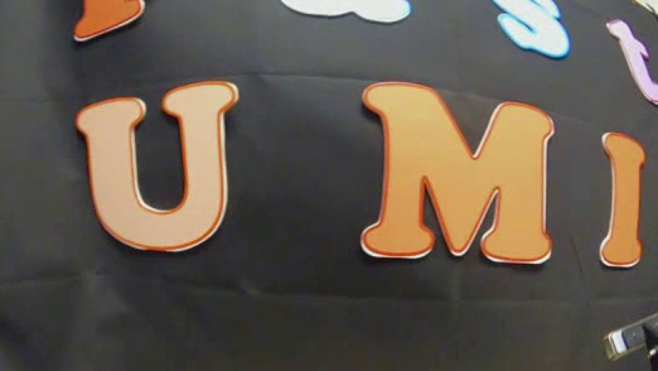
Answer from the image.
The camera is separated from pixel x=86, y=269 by 63.7 cm.
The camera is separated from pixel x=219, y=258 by 64.5 cm.
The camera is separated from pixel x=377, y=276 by 67.2 cm.
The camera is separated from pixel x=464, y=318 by 69.2 cm.
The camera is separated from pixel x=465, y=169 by 72.0 cm.
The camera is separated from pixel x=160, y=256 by 64.9 cm.
